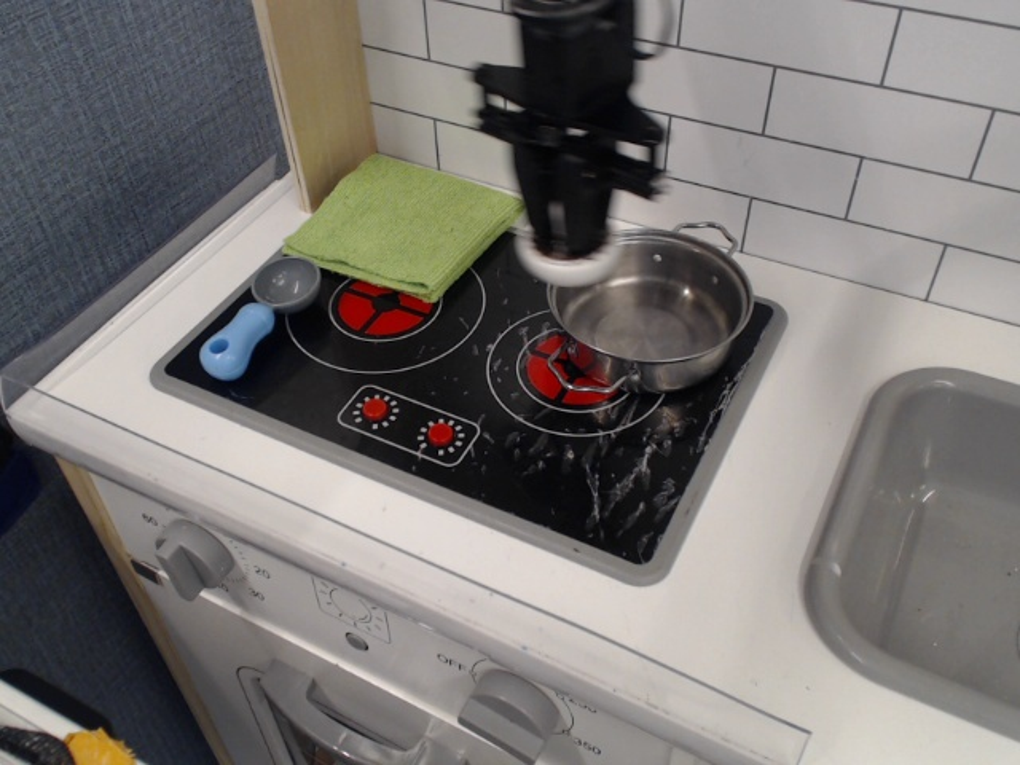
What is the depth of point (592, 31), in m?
0.383
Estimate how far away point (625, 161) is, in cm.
40.5
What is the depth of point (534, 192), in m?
0.437
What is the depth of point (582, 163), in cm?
40.3
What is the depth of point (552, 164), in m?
0.438
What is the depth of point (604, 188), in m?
0.420
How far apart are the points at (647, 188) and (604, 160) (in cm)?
2.4
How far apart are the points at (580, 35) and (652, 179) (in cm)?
6.3
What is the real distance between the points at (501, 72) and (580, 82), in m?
0.058
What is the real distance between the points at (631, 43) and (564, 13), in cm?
4.9
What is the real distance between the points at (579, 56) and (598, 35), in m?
0.013
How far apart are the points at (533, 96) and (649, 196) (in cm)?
6.5
